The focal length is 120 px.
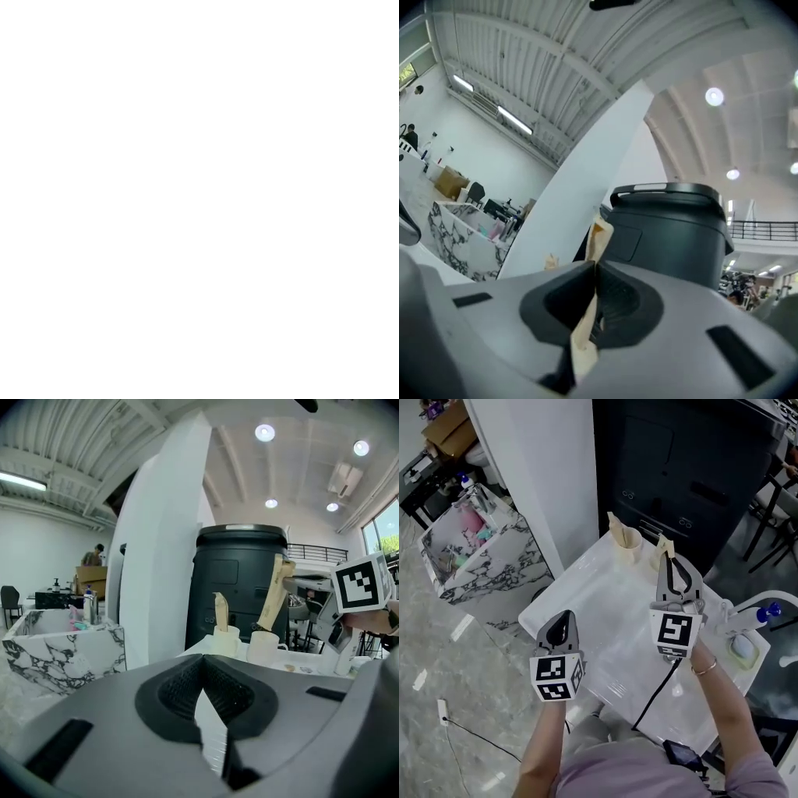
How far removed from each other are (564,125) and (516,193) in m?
2.415

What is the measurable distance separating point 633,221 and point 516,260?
0.469 meters

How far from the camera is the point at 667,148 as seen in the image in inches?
157.64

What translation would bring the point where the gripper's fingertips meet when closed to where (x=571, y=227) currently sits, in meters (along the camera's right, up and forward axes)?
(-0.104, -0.063, 0.368)

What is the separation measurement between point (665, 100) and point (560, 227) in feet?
13.894

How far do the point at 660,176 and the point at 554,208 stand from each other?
291.8cm

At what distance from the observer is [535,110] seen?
224.3 centimetres

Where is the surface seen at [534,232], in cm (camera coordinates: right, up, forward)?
(-23.6, -12.1, 39.1)

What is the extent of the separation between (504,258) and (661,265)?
654 mm

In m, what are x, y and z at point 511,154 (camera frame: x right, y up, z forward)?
(-2.777, 1.477, 3.133)

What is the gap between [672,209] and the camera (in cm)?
37.0

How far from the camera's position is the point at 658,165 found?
2.697 metres

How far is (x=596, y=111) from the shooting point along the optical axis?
1.835m

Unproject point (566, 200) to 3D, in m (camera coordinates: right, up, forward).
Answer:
(-0.129, -0.001, 0.469)

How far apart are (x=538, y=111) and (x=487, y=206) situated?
2498mm

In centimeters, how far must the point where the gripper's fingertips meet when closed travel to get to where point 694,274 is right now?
32.5

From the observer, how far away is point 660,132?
3599 mm

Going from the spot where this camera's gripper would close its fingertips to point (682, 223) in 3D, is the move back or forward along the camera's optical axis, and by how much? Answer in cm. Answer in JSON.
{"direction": "forward", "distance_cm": 21.7}

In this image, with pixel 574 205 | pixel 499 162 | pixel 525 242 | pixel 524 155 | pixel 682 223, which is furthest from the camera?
pixel 524 155

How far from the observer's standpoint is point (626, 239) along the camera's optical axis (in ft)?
1.399

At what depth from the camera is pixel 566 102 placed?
1.837 m

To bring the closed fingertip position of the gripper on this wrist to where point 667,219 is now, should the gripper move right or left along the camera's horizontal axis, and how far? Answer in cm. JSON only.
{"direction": "right", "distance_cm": 24.4}

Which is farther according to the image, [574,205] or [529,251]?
[574,205]

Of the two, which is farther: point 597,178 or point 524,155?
point 524,155

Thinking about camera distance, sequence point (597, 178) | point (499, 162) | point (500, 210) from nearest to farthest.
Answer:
point (597, 178) → point (500, 210) → point (499, 162)

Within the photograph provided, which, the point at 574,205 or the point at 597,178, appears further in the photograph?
the point at 597,178

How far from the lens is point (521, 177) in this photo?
3294 millimetres
